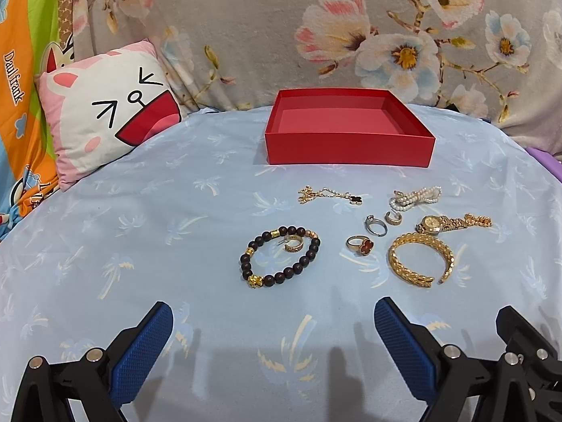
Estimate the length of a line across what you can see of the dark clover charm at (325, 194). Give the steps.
Physical span ≈ 6.9 cm
Opposite edges: (299, 194), (361, 196)
Span in pixels = √((361 - 299)² + (196 - 194)²) = 62 px
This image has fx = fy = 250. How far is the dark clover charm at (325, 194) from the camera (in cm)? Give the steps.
Depth = focal length × physical span / span in pixels = 250 × 6.9 / 62 = 27.8 cm
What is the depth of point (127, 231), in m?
0.250
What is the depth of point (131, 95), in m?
0.443
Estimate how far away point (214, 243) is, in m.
0.222
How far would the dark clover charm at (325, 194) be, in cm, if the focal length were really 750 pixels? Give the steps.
Depth = focal length × physical span / span in pixels = 750 × 6.9 / 62 = 83.5 cm
